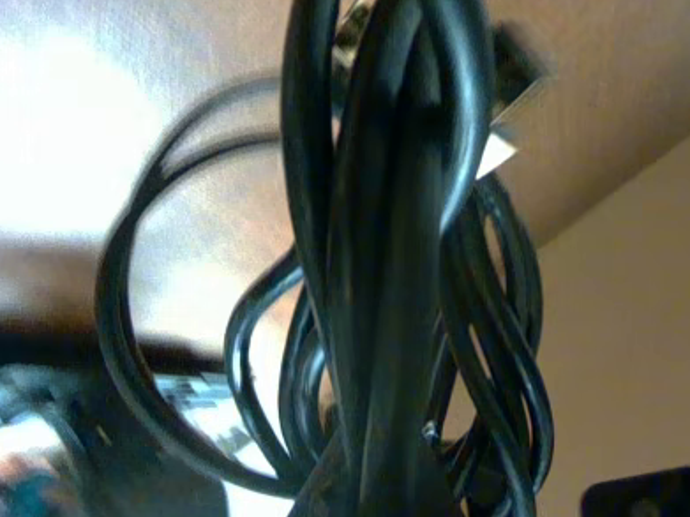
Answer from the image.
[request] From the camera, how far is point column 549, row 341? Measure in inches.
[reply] 34.0
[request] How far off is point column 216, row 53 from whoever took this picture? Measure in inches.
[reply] 11.1
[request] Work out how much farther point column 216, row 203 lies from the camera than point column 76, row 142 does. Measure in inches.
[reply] 3.7
